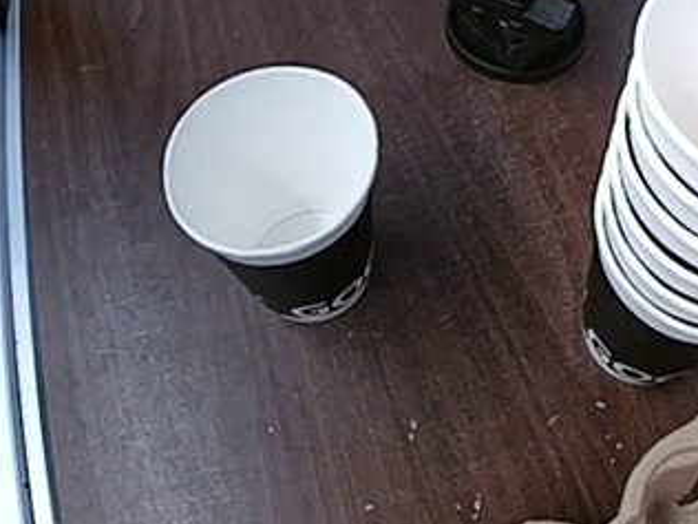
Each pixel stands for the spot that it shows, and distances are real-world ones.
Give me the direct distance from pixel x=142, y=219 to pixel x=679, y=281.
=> 297 mm
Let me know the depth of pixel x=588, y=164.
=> 397 mm
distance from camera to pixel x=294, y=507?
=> 340 mm
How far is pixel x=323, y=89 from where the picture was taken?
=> 310 mm
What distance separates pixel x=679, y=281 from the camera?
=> 223 mm
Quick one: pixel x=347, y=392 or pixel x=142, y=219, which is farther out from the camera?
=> Pixel x=142, y=219
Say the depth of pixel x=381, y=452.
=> 347 mm
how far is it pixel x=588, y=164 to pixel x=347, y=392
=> 179 mm
